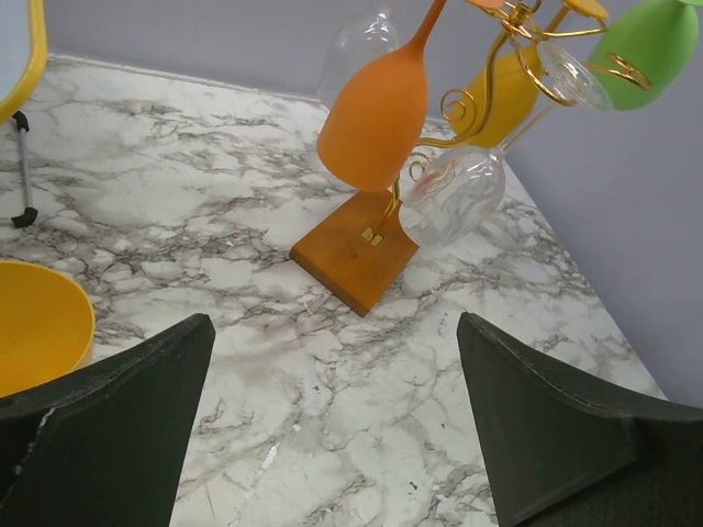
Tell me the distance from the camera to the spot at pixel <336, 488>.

About 39.7 cm.

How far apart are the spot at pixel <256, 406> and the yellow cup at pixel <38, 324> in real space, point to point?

About 20.0 cm.

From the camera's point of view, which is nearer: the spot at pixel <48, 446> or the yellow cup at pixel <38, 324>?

The spot at pixel <48, 446>.

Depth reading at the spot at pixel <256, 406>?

About 40.8 cm.

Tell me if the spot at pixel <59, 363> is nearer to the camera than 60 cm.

Yes.

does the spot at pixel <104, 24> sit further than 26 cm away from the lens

Yes.

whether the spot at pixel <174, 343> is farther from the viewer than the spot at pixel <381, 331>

No.

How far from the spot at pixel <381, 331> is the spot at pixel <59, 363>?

About 33.3 cm.

